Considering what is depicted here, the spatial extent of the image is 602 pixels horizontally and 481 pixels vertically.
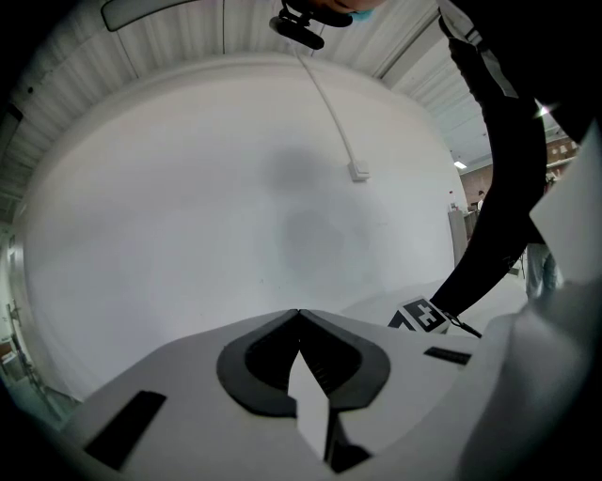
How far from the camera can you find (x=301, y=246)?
51.6 centimetres

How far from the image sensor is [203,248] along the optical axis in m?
0.43

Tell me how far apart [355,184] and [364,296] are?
0.51 meters

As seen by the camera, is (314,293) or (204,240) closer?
(204,240)

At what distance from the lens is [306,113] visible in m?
0.57

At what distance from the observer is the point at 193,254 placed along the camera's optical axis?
0.42 meters

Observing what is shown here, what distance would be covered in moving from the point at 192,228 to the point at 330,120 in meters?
0.81

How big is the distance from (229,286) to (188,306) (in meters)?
0.18

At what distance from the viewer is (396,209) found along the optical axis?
664mm

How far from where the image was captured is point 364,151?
25.01 inches

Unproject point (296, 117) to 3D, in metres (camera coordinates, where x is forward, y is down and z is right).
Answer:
(0.551, -0.587, -0.006)

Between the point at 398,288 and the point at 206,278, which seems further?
the point at 398,288

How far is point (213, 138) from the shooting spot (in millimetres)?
453

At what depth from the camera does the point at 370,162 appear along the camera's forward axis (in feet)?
2.10

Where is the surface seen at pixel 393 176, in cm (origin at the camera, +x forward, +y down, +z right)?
(68.1, -37.1, 54.4)

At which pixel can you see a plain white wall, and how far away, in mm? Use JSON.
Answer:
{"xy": [189, 189], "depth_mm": 425}

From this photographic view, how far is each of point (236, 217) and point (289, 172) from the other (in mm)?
264

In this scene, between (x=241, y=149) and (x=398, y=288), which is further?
(x=398, y=288)
